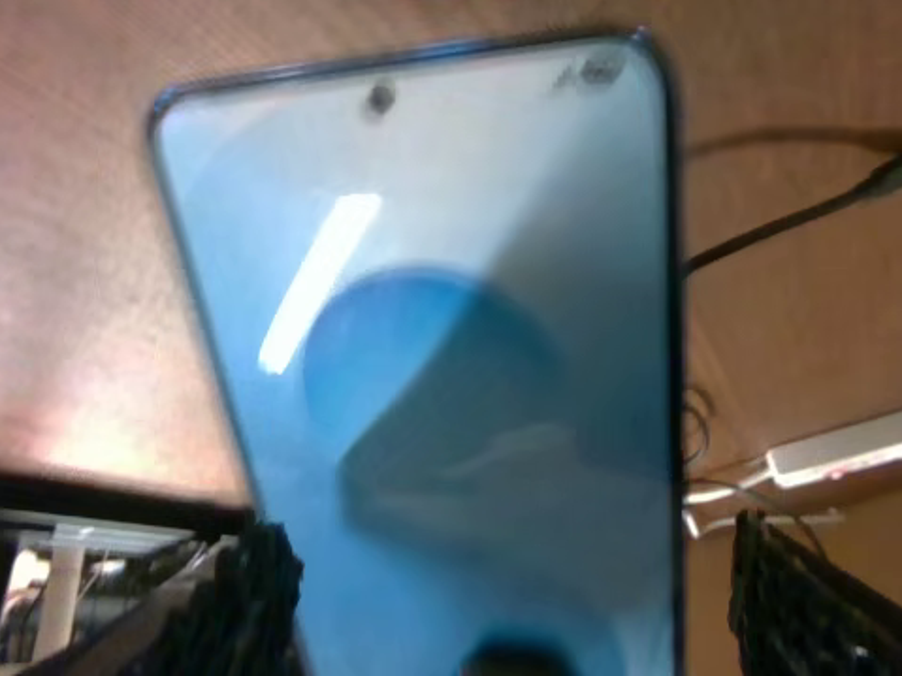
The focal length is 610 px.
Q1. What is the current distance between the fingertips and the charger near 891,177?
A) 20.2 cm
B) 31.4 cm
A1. A)

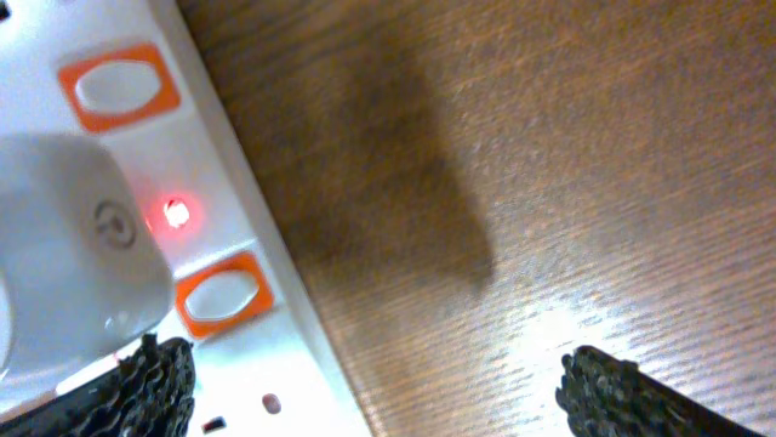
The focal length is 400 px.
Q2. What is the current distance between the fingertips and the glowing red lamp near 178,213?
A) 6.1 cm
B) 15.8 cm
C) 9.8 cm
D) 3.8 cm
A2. A)

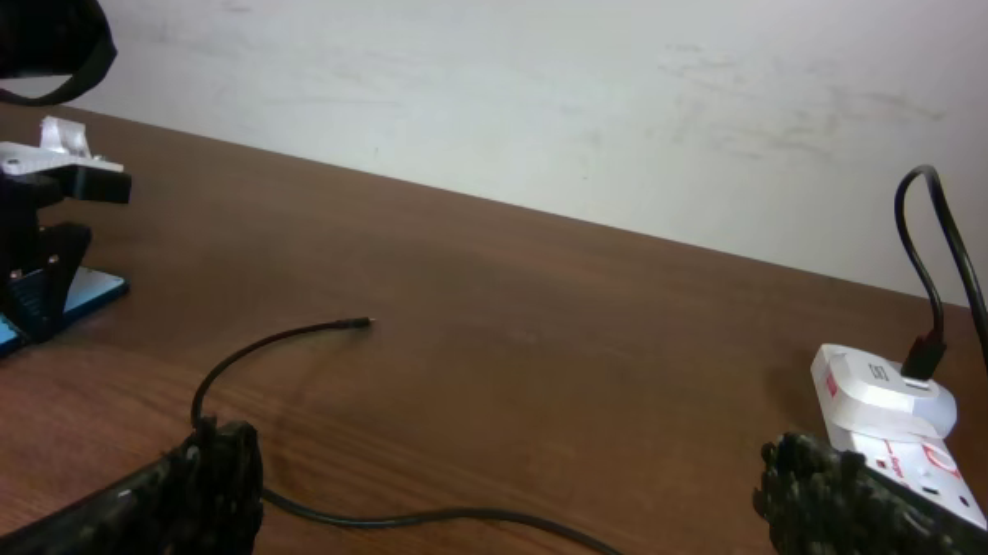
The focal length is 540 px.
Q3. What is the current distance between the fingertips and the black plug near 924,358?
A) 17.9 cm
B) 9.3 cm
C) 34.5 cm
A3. C)

